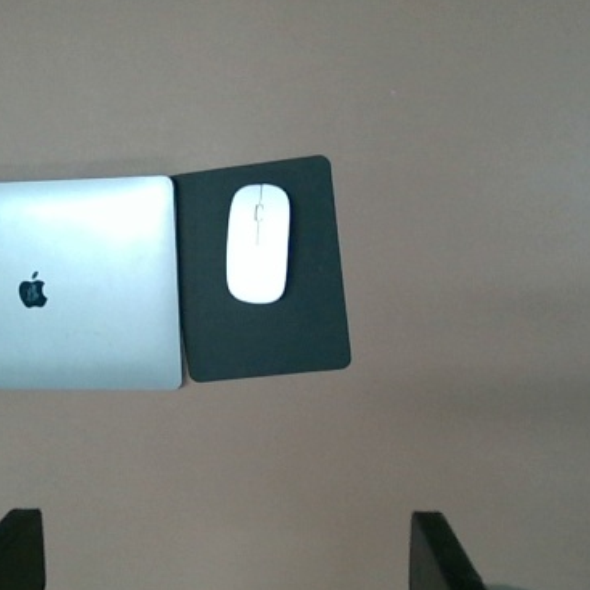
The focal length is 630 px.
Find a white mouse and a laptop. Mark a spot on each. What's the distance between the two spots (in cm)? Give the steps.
White mouse: pixel (258, 213), depth: about 59.0 cm
Laptop: pixel (37, 285), depth: about 62.6 cm
Offset across the image: about 23.2 cm
Depth offset = 62.6 - 59.0 = 3.6 cm
Distance = sqrt(offset across the image^2 + depth offset^2) = sqrt(23.2^2 + 3.6^2) = 23.5 cm
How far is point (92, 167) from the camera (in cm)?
61.8
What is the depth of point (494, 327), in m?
0.598
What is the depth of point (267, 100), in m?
0.593
